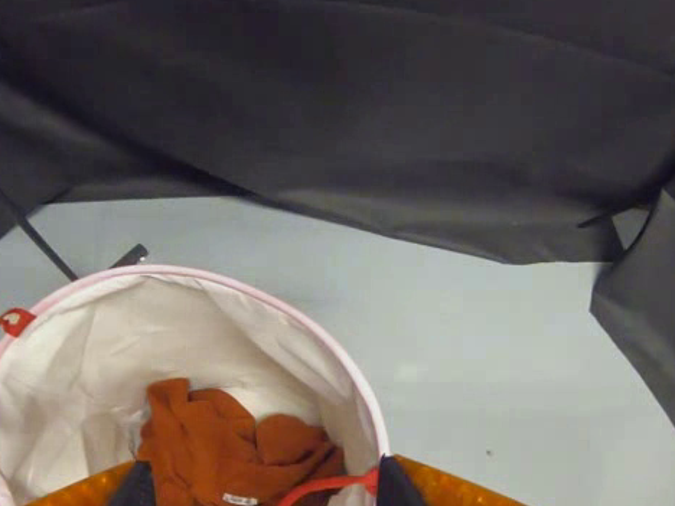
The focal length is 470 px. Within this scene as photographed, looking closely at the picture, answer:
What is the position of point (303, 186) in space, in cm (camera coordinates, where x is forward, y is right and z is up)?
(96.2, -6.9, 15.8)

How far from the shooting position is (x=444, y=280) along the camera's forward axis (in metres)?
1.107

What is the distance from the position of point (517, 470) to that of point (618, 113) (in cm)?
88.2

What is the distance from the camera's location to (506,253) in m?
1.123

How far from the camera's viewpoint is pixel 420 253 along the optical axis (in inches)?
44.41

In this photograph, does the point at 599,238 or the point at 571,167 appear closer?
the point at 571,167

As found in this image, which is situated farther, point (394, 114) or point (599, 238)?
point (599, 238)

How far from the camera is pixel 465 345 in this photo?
1.045 m

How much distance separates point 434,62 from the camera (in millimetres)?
640

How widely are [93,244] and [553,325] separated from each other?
1.188 meters

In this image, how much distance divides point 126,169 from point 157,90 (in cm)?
28.2

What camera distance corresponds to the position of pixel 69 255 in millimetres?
1014

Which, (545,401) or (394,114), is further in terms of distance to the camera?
(545,401)

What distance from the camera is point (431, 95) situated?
70.9 cm

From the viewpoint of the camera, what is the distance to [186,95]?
2.326ft

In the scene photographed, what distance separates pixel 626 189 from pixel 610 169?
0.360ft

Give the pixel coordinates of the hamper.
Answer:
(82,371)

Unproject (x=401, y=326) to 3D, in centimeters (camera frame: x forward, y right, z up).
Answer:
(104.8, 15.1, -19.0)
